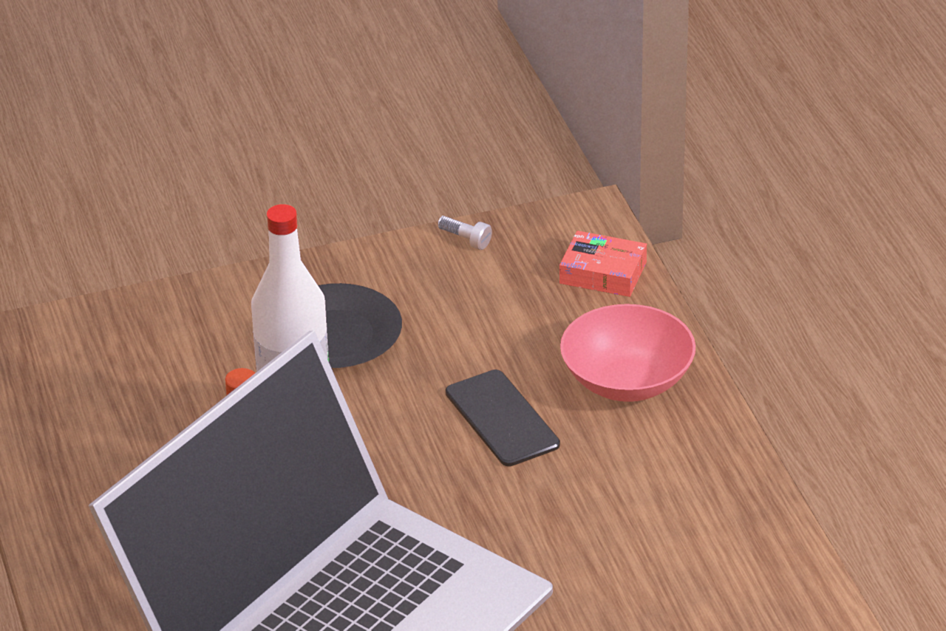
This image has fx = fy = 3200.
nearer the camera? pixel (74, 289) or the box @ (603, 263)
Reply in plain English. The box @ (603, 263) is nearer.
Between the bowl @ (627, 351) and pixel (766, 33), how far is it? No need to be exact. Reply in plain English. Around 1.9 m.
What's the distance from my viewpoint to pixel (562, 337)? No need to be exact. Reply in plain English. The camera is 3.5 m from pixel (562, 337).
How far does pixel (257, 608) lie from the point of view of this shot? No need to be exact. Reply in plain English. Its depth is about 3.2 m.
